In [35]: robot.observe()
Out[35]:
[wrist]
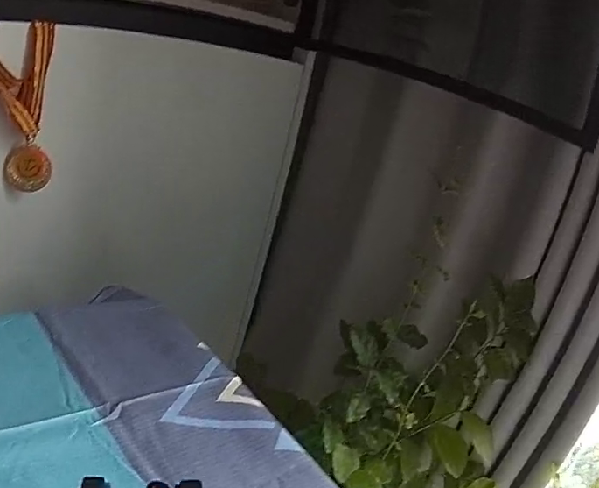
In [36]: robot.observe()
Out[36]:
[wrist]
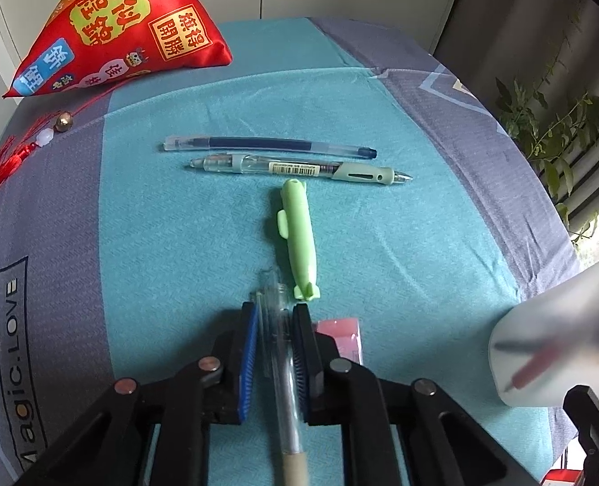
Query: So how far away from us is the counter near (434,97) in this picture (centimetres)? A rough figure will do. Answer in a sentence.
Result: Looking through the camera, the counter near (434,97) is about 24cm away.
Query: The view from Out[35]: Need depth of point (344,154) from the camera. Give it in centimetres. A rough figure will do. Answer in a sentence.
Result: The depth of point (344,154) is 98cm.
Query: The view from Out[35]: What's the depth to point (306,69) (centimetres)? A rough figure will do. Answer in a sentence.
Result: The scene depth at point (306,69) is 93cm.
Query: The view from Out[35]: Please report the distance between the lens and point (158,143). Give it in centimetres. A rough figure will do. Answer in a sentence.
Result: Point (158,143) lies at roughly 78cm from the camera.
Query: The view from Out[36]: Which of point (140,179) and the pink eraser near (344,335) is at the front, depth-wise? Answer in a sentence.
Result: In the depth comparison of point (140,179) and the pink eraser near (344,335), the closer one is the pink eraser near (344,335).
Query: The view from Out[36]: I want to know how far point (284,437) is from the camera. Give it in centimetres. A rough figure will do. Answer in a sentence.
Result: The camera sees point (284,437) at a depth of 10cm.
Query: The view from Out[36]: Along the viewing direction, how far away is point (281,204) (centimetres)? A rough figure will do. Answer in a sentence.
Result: The image puts point (281,204) at a depth of 15cm.
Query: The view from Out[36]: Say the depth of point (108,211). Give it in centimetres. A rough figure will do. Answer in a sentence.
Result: The image puts point (108,211) at a depth of 14cm.
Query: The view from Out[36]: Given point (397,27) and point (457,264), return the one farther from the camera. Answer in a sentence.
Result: Between point (397,27) and point (457,264), the greater distance from the camera belongs to point (397,27).
